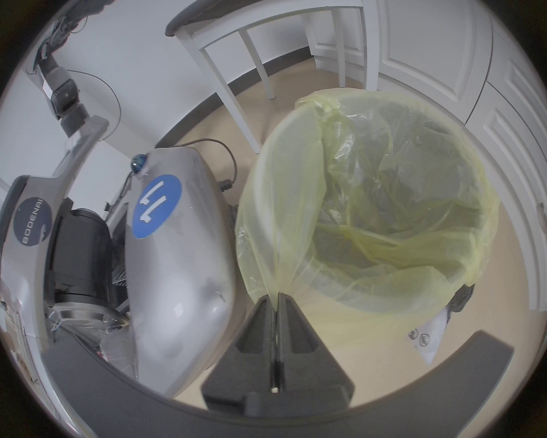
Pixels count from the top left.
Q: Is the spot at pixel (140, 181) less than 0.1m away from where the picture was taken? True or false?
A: false
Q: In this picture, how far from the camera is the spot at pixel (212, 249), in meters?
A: 0.14m
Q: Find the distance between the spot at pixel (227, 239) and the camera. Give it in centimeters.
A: 16cm
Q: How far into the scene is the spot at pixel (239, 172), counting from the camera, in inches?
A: 19in
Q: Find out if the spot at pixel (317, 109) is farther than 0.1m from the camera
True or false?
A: true
